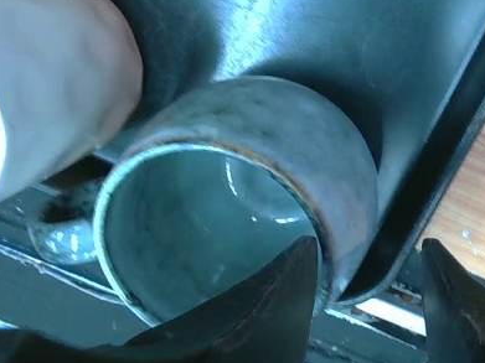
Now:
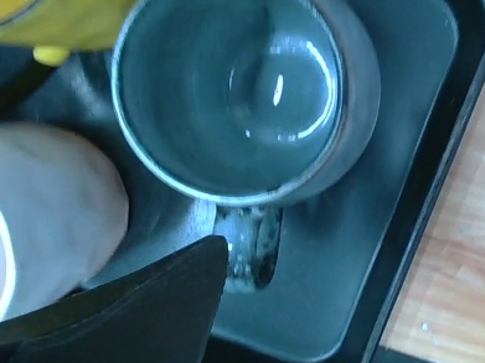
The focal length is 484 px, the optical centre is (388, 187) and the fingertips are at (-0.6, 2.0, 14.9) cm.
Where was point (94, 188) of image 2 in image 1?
[100, 43]
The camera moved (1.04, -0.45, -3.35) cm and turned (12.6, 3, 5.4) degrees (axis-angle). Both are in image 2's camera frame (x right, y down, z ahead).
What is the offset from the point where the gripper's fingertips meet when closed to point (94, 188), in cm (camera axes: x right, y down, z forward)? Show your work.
Same point in image 1: (100, 43)
Lens distortion: small
With the camera's turn undone = (100, 43) rotated by (-12.6, -3, -5.4) degrees = (68, 179)
Parallax in x = 68 − 94 = -26 px
Pixels from centre = 68 − 388 = -320 px
Depth = (focal length × move right − pixels from centre × move ahead) ÷ parallax = (484 × 1.04 − (-320) × (-3.35)) ÷ (-26) = (503.36 − 1072) ÷ (-26) = -568.64 ÷ (-26) = 21.9 cm
Right of the camera ≈ -13.5 cm
Down from the camera ≈ 0.1 cm
From the fingertips = (right, down, depth) − fingertips = (-13.5, 0.1, 21.9) − (-0.6, 2.0, 14.9) = (-12.9, -1.9, 7.0) cm
Would closing now pinch that exact spot? no
